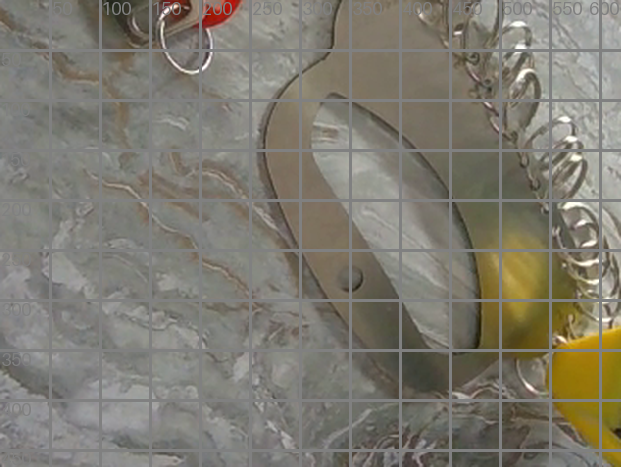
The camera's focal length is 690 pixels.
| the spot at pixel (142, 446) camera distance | 0.204 m |
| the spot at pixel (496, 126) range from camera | 0.225 m |
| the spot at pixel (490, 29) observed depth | 0.215 m |
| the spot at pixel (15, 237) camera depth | 0.175 m |
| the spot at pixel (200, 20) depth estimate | 0.175 m |
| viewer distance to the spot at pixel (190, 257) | 0.195 m |
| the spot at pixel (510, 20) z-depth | 0.217 m |
